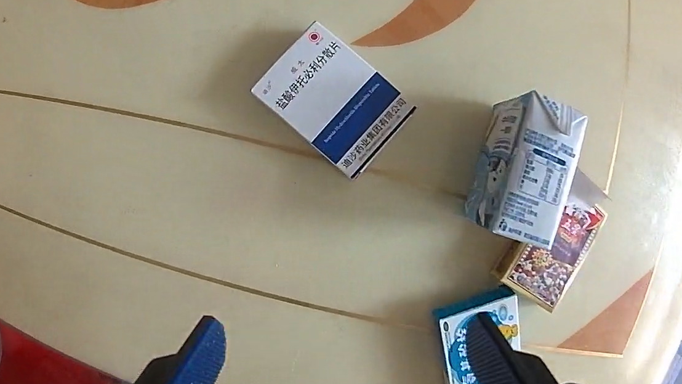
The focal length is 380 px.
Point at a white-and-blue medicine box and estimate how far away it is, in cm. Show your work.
Pixel: (333, 98)
Endpoints: (301, 136), (366, 62)
Size in pixels = sqrt((366 - 301)**2 + (136 - 62)**2) = 98 px
Actual size ~ 5.9 cm
Depth = focal length * actual size / size in pixels = 380 * 5.9 / 98 = 22.9 cm
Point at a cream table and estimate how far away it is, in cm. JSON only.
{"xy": [133, 171], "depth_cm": 23.5}
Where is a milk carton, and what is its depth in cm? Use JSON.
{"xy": [530, 169], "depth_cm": 18.5}
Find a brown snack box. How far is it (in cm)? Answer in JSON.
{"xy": [551, 258], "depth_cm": 24.2}
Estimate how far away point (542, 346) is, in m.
0.278
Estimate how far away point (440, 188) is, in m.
0.251
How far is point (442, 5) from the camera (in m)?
0.230
